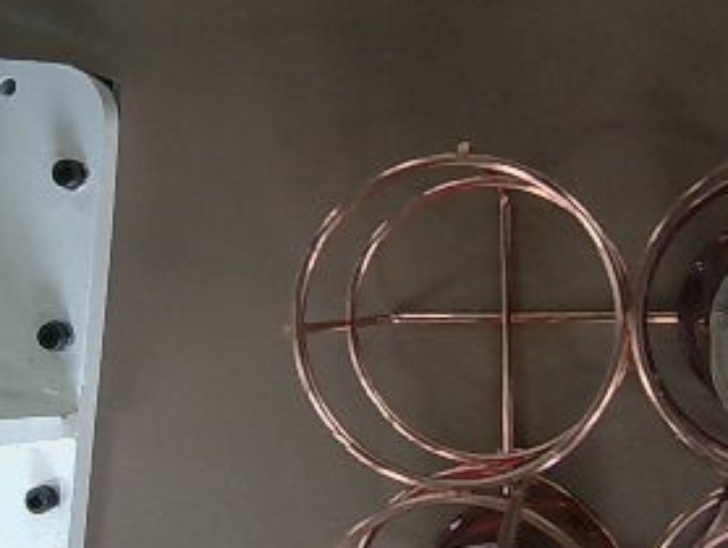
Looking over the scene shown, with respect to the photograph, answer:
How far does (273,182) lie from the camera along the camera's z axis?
0.442 meters

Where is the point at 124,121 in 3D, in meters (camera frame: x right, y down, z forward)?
(-0.089, -0.056, 0.455)

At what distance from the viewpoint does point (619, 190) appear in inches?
16.26

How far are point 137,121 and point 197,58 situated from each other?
0.107 ft

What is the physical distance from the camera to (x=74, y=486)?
451 millimetres

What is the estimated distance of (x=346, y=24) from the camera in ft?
1.427

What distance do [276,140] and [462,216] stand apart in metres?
0.073

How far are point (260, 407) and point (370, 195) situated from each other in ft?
0.286

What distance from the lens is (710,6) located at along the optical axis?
0.406 m

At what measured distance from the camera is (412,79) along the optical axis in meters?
0.429

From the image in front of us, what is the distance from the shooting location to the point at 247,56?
44.4cm

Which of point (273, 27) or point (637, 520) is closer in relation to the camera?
point (637, 520)

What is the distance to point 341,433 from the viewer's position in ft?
1.419

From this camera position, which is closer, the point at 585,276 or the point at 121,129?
the point at 585,276

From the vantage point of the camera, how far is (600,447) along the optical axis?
415 millimetres

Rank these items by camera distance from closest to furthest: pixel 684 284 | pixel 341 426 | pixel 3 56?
pixel 684 284
pixel 341 426
pixel 3 56

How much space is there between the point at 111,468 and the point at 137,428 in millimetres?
19

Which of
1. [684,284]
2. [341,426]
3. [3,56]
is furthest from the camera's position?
[3,56]

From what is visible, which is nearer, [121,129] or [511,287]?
[511,287]

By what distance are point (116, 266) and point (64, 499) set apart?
0.293 feet

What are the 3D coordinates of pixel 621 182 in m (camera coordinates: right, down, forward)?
(0.087, -0.031, 0.413)

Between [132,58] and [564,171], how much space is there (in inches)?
6.48

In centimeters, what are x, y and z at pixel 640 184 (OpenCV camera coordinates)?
(9.3, -3.0, 41.1)
